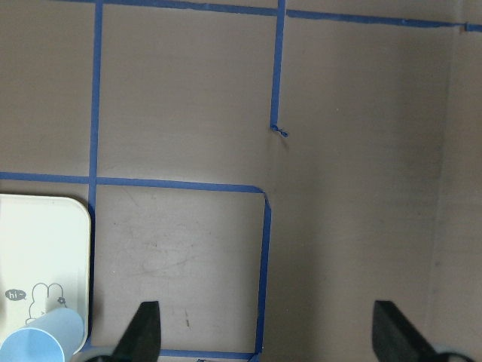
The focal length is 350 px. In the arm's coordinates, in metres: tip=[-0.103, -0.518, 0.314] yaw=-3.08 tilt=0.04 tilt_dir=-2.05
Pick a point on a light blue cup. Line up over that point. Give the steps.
Light blue cup: pixel (27, 341)
Where the gripper would land: (247, 207)
Offset right in the image ≈ -0.279 m
Offset up in the image ≈ -0.159 m
Image right, in the arm's axes = (cos(yaw), sin(yaw)) = (cos(-3.08), sin(-3.08)) = (-0.998, -0.062)
Image up, in the arm's axes = (-sin(yaw), cos(yaw)) = (0.062, -0.998)
Move = offset right × image right + offset up × image up = -0.279 × (-0.998, -0.062) + (-0.159) × (0.062, -0.998) = (0.269, 0.176) m
New position = tip + move = (-0.103, -0.518) + (0.269, 0.176) = (0.166, -0.342) m
Distance to move = √(0.269² + 0.176²) = 0.321 m
Lined up already (within 0.02 m)? 0.321 ≥ 0.02, so no
